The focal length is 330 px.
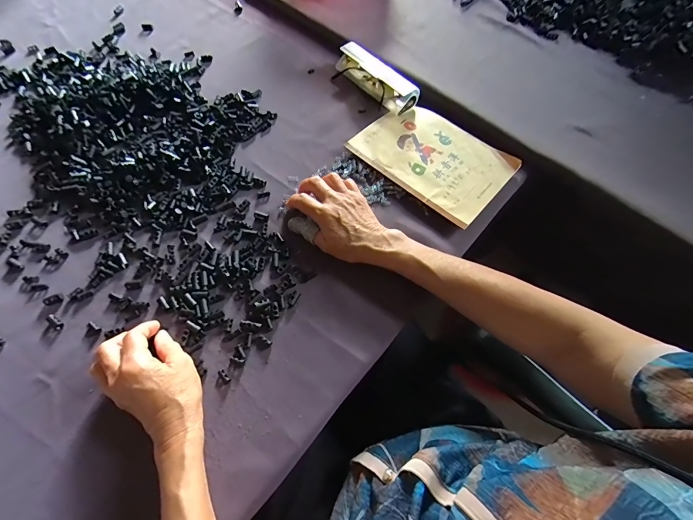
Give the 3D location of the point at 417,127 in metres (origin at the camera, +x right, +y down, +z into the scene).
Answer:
(0.107, -0.201, 0.504)

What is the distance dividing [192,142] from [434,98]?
1.213 ft

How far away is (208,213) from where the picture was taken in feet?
1.438

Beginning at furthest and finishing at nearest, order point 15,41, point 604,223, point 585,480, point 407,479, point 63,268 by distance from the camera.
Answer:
1. point 15,41
2. point 604,223
3. point 63,268
4. point 407,479
5. point 585,480

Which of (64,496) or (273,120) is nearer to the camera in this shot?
(64,496)

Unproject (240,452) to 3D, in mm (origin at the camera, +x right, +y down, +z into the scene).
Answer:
(-104, 189, 327)

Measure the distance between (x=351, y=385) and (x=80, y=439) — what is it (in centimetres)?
27.1

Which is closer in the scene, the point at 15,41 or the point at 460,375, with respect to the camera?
the point at 460,375

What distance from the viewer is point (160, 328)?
367mm

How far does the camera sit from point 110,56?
56.7cm

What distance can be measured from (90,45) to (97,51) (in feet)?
0.078

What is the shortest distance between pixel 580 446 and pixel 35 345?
53.8 cm

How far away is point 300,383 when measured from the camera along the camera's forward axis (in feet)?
1.164

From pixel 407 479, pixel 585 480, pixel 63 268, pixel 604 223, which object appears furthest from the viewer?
pixel 604 223

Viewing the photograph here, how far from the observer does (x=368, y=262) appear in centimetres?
39.6

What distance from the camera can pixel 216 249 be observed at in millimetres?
415

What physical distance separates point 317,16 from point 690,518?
0.788 metres

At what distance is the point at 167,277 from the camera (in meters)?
0.396

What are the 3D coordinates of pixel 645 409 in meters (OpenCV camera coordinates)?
(0.221, 0.110, 0.246)

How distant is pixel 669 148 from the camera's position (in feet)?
1.971

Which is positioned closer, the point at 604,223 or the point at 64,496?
the point at 64,496

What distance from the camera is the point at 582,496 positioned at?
21.5 cm

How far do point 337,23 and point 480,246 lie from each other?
0.522 meters
